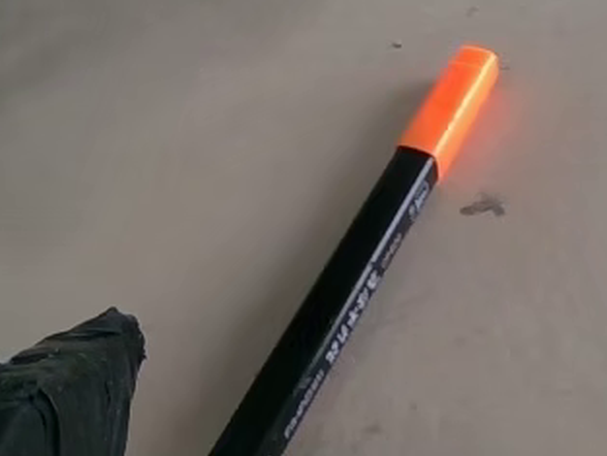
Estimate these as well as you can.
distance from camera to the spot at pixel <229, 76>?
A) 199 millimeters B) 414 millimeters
A
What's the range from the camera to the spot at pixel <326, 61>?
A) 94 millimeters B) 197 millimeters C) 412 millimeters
B
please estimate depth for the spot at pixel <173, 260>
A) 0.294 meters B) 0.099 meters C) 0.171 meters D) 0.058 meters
C
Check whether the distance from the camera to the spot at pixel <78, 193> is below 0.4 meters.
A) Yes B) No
A
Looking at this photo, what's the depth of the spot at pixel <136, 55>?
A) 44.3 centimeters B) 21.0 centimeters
B
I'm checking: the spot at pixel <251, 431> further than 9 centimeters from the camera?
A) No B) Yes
B
